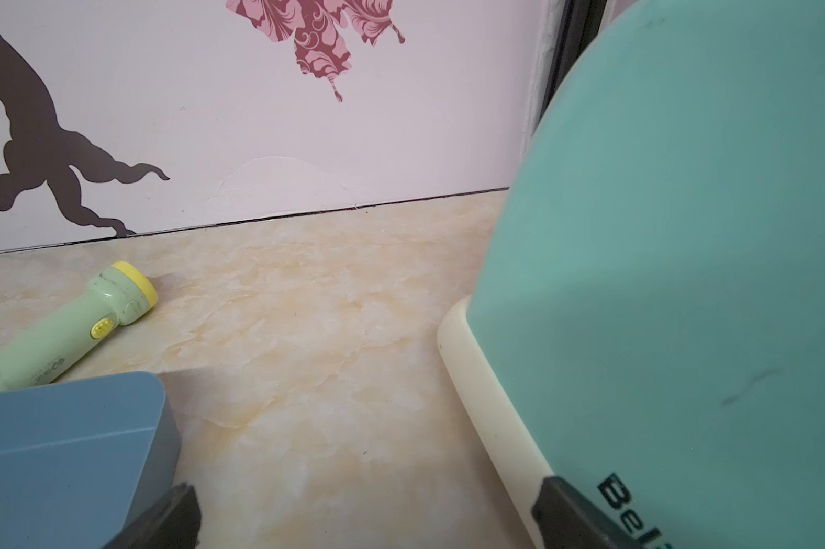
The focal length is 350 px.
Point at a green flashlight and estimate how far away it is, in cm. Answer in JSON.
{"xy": [58, 335], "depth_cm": 26.6}
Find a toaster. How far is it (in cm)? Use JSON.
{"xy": [694, 271], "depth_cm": 9.1}
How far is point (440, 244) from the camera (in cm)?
37.1
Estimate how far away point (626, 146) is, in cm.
10.7
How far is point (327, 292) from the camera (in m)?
0.32
